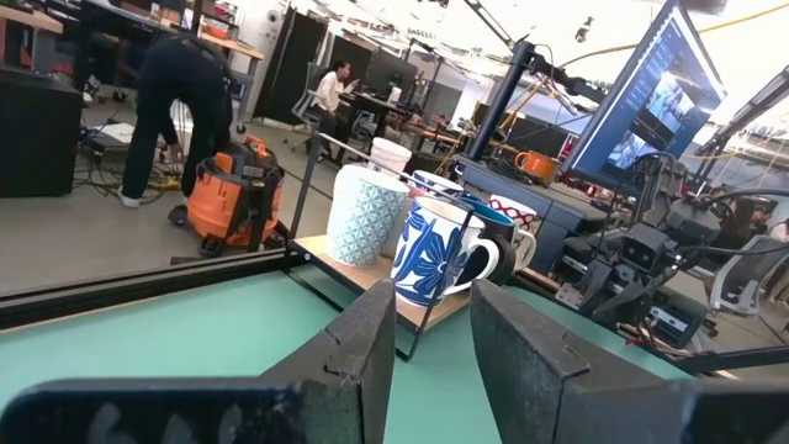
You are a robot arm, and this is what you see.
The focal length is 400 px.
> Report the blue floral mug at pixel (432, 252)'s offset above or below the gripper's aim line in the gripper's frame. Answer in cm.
down by 10.8
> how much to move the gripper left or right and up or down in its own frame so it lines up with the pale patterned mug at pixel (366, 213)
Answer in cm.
left by 4.6, down by 8.3
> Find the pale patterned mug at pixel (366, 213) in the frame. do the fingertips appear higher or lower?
lower
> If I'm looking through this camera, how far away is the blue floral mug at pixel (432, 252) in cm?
40.5
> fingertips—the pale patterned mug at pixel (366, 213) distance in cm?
33.6
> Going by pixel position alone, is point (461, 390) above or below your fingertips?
below
